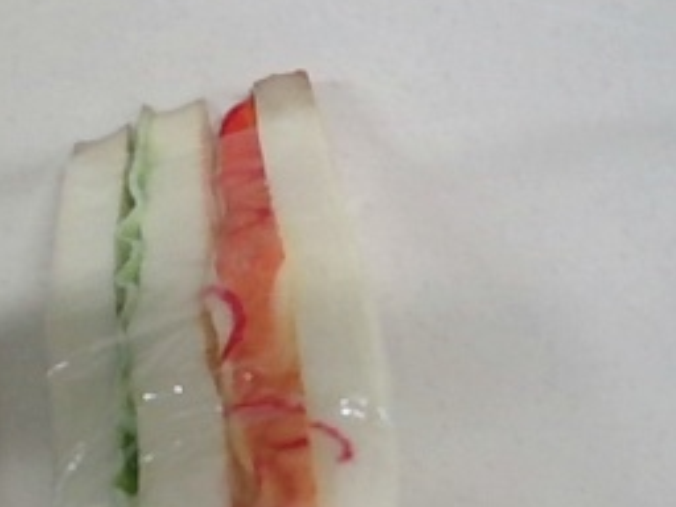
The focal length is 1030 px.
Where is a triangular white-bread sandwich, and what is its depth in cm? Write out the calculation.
Location: (215, 344)
Endpoints: (58, 477), (391, 444)
Size in the image = √((391 - 58)² + (477 - 444)²) = 335 px
Physical size ≈ 4.7 cm
Distance from the camera = focal length · physical size / size in the image = 1030 · 4.7 / 335 = 14.5 cm
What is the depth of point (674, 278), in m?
0.212
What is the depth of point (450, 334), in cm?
21.2
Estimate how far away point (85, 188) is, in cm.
18.3
